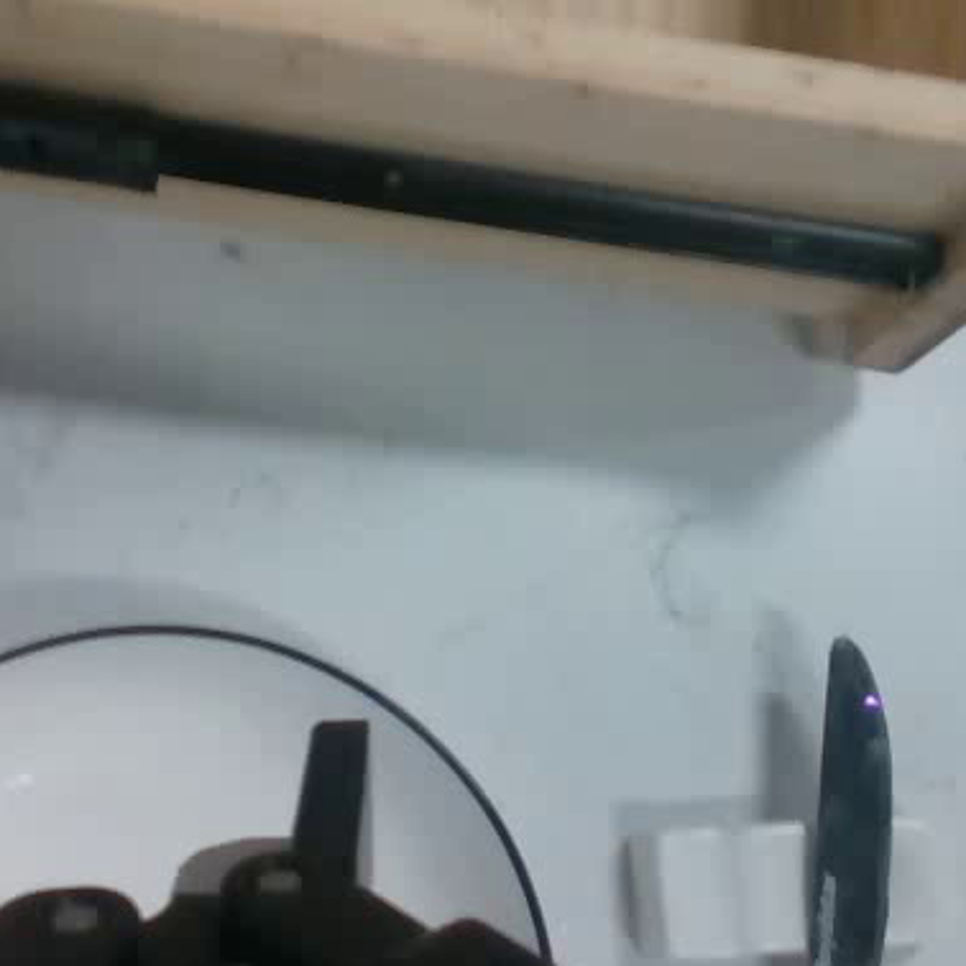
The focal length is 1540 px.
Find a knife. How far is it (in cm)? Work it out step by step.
Position in the image: (849, 865)
Edges: (818, 824), (890, 828)
Size in pixels = sqrt((890 - 818)^2 + (828 - 824)^2) = 72 px
Real size: about 1.6 cm
Distance = focal length * real size / size in pixels = 1540 * 1.6 / 72 = 34.2 cm
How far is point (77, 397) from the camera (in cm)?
39.2
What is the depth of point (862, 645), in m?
0.404
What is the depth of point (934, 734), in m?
0.399
